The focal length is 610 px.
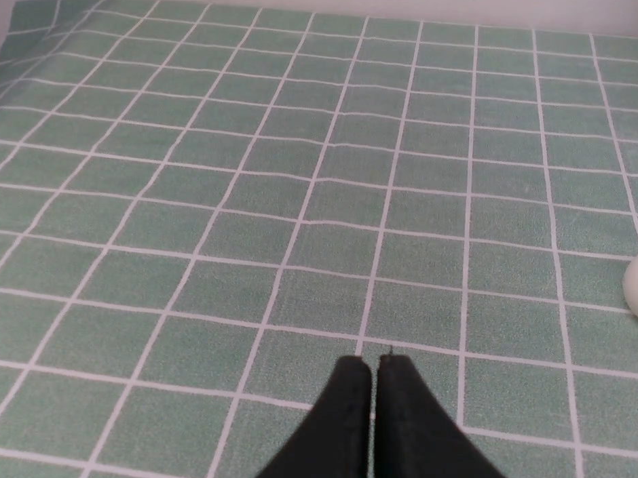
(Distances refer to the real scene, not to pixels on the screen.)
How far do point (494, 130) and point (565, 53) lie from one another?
0.135m

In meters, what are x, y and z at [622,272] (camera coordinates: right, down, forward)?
(0.160, 0.018, 0.315)

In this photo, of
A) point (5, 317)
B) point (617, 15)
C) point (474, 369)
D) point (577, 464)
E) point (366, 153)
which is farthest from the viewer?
point (617, 15)

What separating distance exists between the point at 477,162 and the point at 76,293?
244 mm

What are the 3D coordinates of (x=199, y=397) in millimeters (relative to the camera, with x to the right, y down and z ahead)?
(-51, 68, 267)

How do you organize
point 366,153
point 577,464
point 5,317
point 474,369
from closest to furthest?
point 577,464
point 474,369
point 5,317
point 366,153

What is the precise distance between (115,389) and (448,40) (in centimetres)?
38.1

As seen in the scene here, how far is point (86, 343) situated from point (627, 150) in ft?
1.125

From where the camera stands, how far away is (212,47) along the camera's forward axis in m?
0.496

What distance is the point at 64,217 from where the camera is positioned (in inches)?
13.84

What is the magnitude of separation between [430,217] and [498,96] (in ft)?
0.485

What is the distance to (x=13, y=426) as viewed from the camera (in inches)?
10.22

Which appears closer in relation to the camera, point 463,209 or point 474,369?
point 474,369

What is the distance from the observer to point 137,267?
323 millimetres

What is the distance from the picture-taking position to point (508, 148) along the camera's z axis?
15.62 inches

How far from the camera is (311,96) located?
0.444 metres

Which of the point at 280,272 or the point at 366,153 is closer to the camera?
the point at 280,272

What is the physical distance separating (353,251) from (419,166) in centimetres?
8.8

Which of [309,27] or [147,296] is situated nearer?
[147,296]

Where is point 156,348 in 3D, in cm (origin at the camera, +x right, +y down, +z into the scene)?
(-7.4, 5.0, 28.6)

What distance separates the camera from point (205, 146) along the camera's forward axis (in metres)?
0.400

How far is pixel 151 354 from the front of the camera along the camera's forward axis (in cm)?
28.4

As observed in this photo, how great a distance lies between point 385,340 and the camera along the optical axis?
286mm
